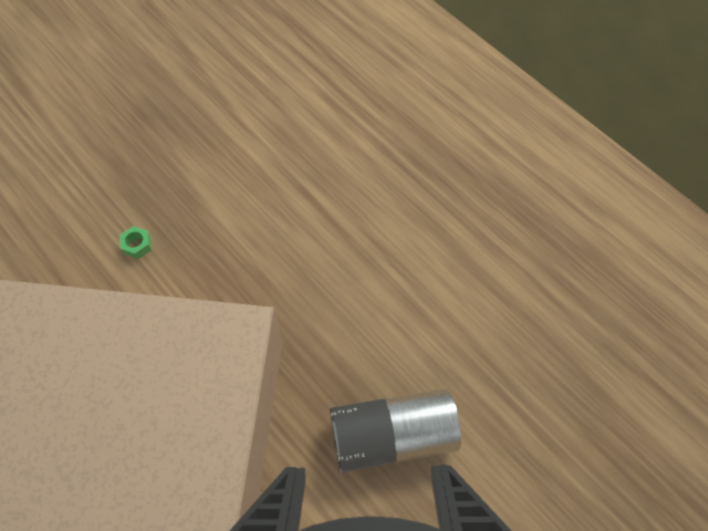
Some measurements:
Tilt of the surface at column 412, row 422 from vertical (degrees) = 88
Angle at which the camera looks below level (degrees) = 65
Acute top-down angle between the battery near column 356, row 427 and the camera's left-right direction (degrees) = 10
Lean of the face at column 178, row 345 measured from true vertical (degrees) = 90
